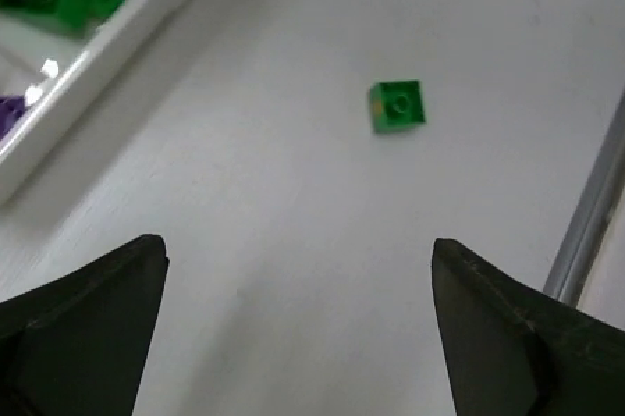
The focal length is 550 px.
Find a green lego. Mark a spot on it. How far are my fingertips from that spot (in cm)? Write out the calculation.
Where the fingertips would meet: at (295, 250), depth ≈ 14.9 cm
Green lego: at (396, 100), depth ≈ 38.3 cm
Forward = object depth - fingertip depth = 38.3 - 14.9 = 23.4 cm
Right of the fingertips ≈ 6.2 cm
Down from the fingertips ≈ -7.8 cm
Straight-line distance = sqrt(forward^2 + right^2 + down^2) = sqrt(23.4^2 + 6.2^2 + (-7.8)^2) = 25.4 cm
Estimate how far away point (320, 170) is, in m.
0.377
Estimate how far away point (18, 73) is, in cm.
32.7
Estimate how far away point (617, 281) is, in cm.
43.0
